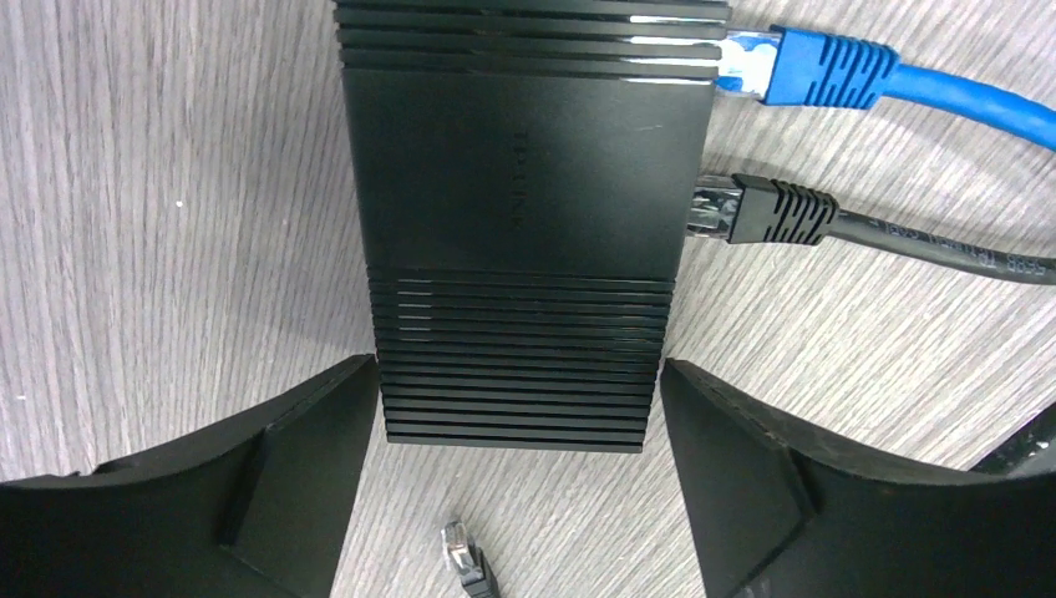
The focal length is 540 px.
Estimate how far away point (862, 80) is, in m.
0.098
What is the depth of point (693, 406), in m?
0.122
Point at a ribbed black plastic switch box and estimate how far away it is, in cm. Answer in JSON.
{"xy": [529, 105], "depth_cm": 9.4}
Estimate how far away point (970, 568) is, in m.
0.051
